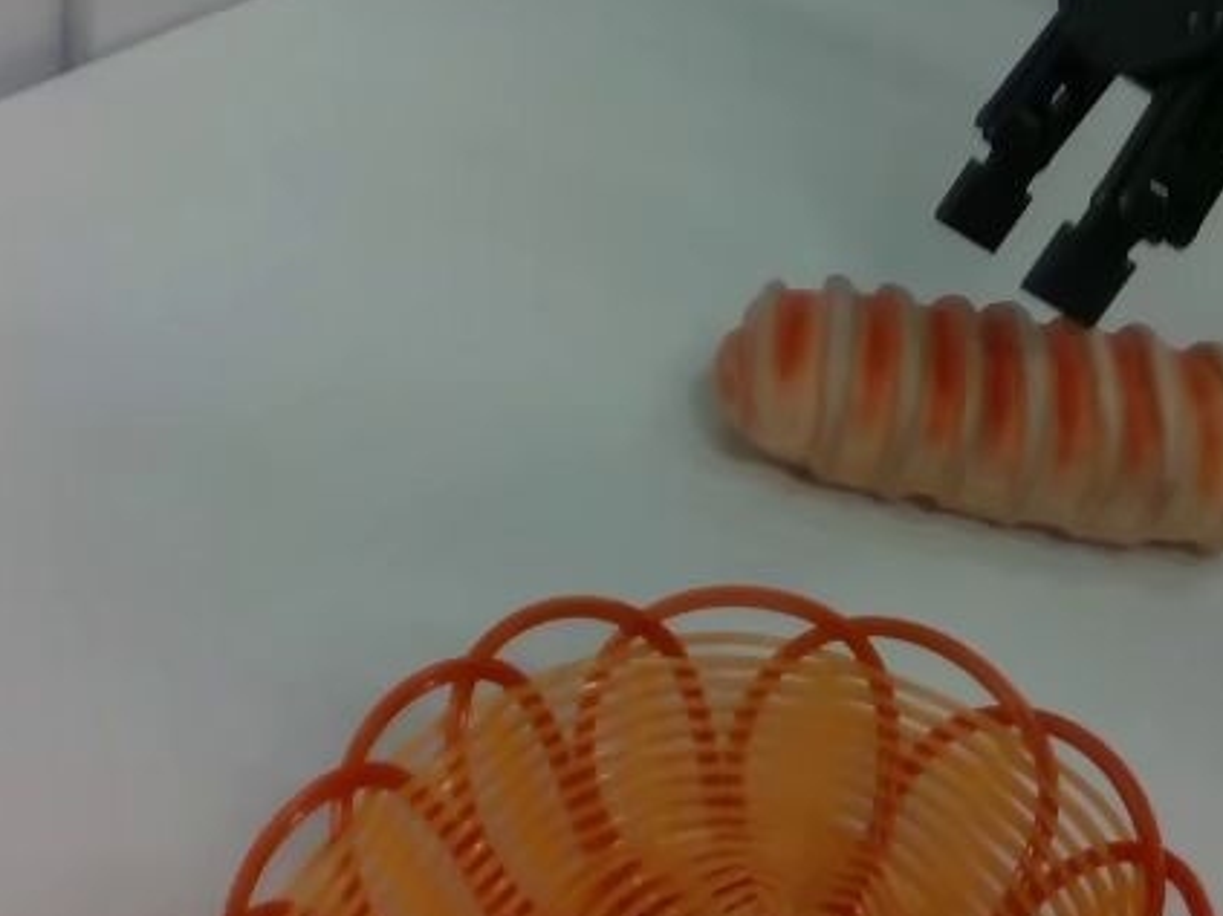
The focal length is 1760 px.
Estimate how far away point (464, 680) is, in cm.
27.1
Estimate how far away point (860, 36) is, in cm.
66.0
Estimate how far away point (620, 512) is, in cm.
39.0
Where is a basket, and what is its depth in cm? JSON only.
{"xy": [712, 894], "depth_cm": 28.6}
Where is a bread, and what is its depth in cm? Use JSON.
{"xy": [1016, 414], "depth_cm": 39.0}
